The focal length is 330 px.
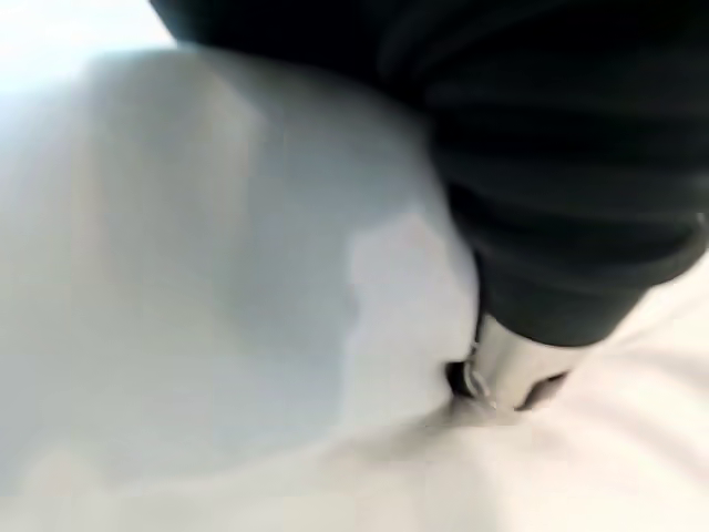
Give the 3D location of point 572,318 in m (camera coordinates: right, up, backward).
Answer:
(0.040, -0.008, -0.065)

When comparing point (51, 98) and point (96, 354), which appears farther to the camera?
point (51, 98)

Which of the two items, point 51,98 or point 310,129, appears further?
point 51,98

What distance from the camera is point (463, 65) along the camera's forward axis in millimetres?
44

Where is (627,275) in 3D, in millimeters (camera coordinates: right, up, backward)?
(41, 0, -52)

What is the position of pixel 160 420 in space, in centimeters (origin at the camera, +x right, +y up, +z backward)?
(-4.3, -3.0, -7.1)

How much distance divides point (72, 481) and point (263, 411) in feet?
0.126

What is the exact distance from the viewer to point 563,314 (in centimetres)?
6.5

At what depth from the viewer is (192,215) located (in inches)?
2.71

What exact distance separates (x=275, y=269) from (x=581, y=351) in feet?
0.226

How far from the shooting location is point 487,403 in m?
0.090

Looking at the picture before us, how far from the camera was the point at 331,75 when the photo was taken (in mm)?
65

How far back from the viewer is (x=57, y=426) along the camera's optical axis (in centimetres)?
6.5

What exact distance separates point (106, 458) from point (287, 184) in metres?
0.067

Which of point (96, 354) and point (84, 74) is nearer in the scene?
point (96, 354)

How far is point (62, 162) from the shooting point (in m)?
0.088

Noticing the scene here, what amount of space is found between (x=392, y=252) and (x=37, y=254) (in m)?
0.093

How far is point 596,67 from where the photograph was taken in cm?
3.5

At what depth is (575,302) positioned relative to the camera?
0.063m

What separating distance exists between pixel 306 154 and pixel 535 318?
2.24 inches

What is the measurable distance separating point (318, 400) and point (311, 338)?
0.016 metres
